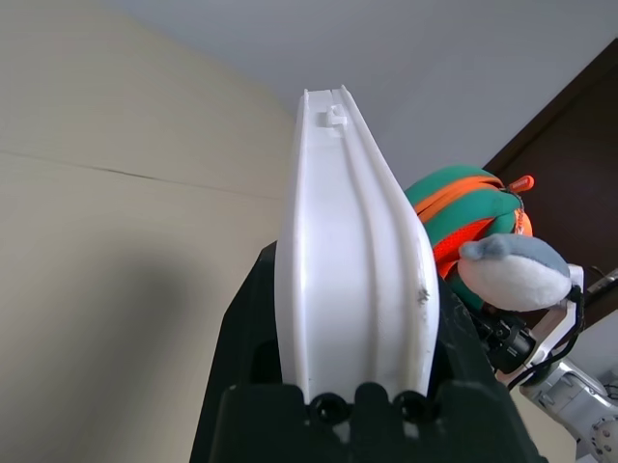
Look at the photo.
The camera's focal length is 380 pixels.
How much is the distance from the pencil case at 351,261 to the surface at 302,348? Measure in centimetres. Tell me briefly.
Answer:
Straight line: 2.1 centimetres.
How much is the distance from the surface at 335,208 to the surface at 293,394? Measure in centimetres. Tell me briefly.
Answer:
Straight line: 4.4 centimetres.
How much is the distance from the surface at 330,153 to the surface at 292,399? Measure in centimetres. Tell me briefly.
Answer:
Straight line: 7.1 centimetres.
